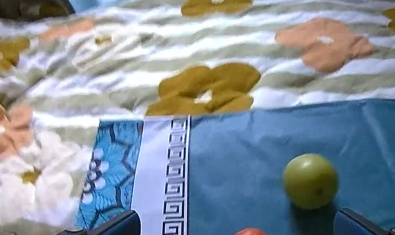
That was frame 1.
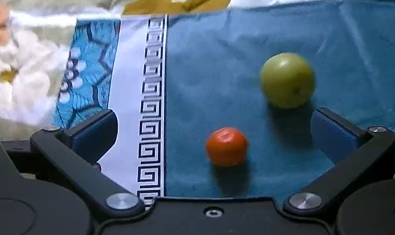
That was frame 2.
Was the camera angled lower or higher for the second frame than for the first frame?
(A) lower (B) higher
A
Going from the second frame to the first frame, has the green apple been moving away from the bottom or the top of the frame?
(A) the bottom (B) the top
B
